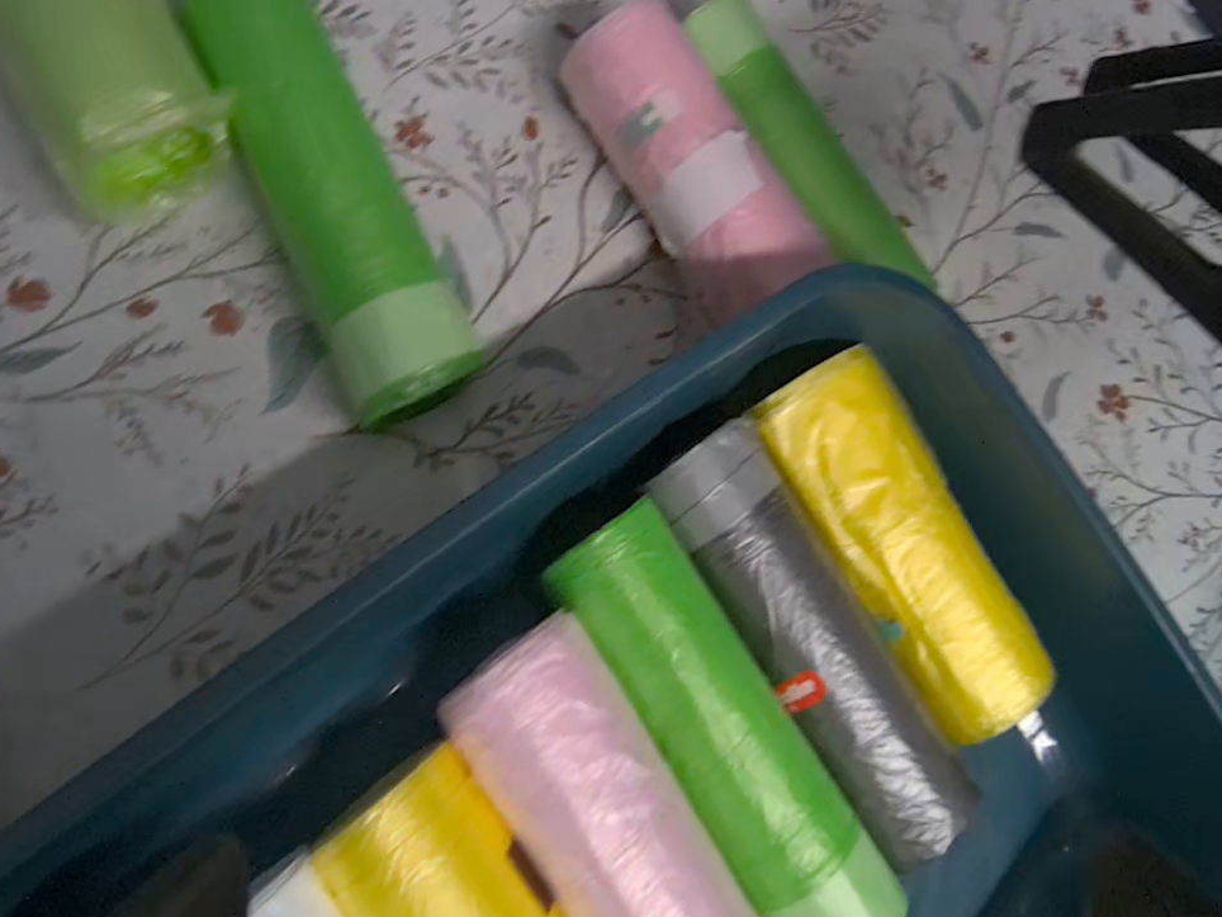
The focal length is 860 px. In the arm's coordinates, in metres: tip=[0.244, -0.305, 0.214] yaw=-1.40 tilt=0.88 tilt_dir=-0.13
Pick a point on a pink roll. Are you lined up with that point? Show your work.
Pink roll: at (539, 721)
Where the gripper would land, going straight down: (467, 794)
Error right in the image ≈ 0.016 m
Error up in the image ≈ 0.017 m
Image right, in the arm's axes = (cos(yaw), sin(yaw)) = (cos(-1.40), sin(-1.40)) = (0.170, -0.985)
Image up, in the arm's axes = (-sin(yaw), cos(yaw)) = (0.985, 0.170)
Move = error right · image right + error up · image up = 0.016 · (0.170, -0.985) + 0.017 · (0.985, 0.170) = (0.019, -0.013) m
Goal = tip + move = (0.244, -0.305) + (0.019, -0.013) = (0.263, -0.318) m
Length of the move = √(0.019² + (-0.013)²) = 0.023 m
Lined up (within 0.02 m)? 0.023 ≥ 0.02, so no
